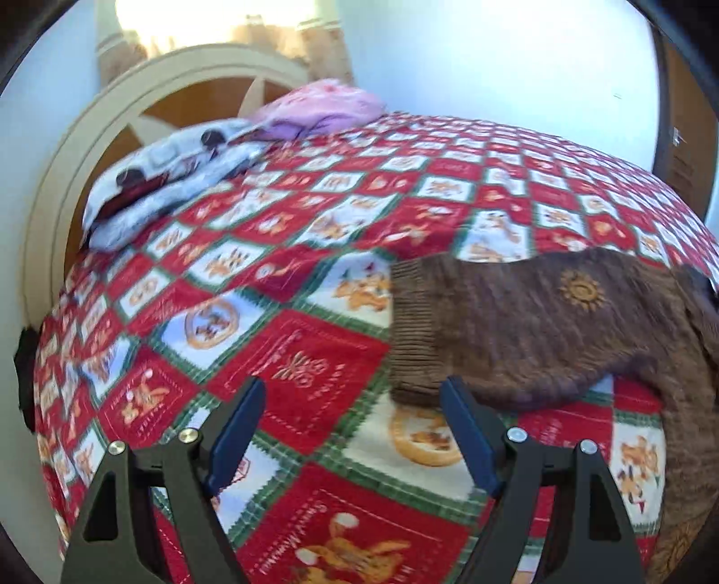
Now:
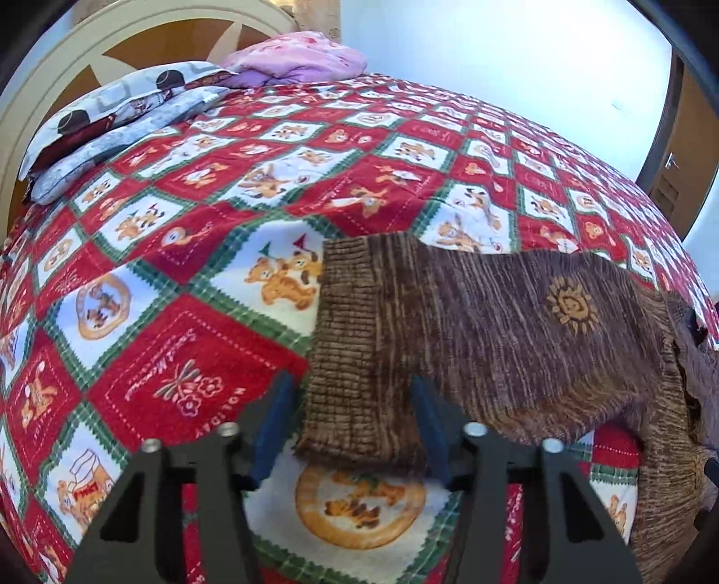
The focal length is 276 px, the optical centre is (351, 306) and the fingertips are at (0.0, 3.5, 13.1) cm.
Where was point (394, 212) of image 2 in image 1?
[435, 239]
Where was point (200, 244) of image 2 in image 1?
[294, 275]
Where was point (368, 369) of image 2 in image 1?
[432, 342]
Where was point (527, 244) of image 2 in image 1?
[541, 250]
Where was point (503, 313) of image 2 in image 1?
[525, 302]
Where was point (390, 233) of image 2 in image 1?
[435, 255]
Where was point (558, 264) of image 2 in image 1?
[568, 262]
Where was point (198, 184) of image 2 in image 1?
[272, 232]
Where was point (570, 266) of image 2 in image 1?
[578, 261]
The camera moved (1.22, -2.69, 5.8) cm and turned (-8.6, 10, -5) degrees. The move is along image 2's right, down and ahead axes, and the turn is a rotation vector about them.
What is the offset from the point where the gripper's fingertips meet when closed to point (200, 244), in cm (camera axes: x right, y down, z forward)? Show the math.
In image 1: (294, 275)
Lens distortion: too large to triangulate
Estimated depth ≈ 14.8 cm
Right of the camera ≈ -9.3 cm
Down from the camera ≈ -3.8 cm
Offset = (right, down, depth) - fingertips = (-9.3, -3.8, 14.8) - (0.0, 3.5, 13.1) = (-9.3, -7.3, 1.7) cm
Would closing now pinch that exact spot? no
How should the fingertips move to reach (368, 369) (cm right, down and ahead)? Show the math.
In image 1: (432, 342)
Lens distortion: small
Without the rotation = (432, 342) rotated by (8.6, -10, 5) degrees = (380, 304)
Disparity in y = 304 - 369 = -65 px
Pixels from centre = 304 - 306 = -2 px
Depth = (focal length · move down - pixels from centre · move ahead) / disparity = (276 · (-2.69) - (-2) · 5.8) / (-65) = (-742.44 - (-11.6)) / (-65) = -730.84 / (-65) = 11.2 cm
Right of the camera = (x - centre x) · depth / focal length = (368 - 351) · 11.2 / 276 = 0.7 cm
Down from the camera = (y - centre y) · depth / focal length = (369 - 306) · 11.2 / 276 = 2.6 cm
Offset = (right, down, depth) - fingertips = (0.7, 2.6, 11.2) - (0.0, 3.5, 13.1) = (0.7, -0.9, -1.9) cm
Would closing now pinch that exact spot? maybe
